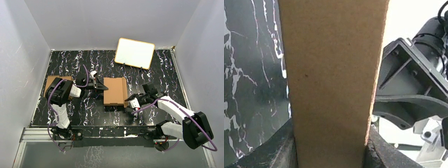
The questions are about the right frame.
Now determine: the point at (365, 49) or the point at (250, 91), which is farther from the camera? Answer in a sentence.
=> Comparing the point at (250, 91) and the point at (365, 49), the more distant object is the point at (250, 91).
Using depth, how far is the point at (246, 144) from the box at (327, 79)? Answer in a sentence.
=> The distance from the point at (246, 144) to the box at (327, 79) is 0.200 metres.
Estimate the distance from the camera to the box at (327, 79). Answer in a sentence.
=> Relative to the camera, the box at (327, 79) sits at a depth of 0.090 metres.
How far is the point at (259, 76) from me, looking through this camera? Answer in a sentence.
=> The point at (259, 76) has a depth from the camera of 0.287 metres.
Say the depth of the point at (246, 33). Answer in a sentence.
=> In this image, the depth of the point at (246, 33) is roughly 0.249 metres.
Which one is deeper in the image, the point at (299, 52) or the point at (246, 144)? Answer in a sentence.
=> Of the point at (246, 144) and the point at (299, 52), the camera is farther from the point at (246, 144).
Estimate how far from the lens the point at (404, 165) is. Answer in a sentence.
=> The depth of the point at (404, 165) is 0.086 metres.
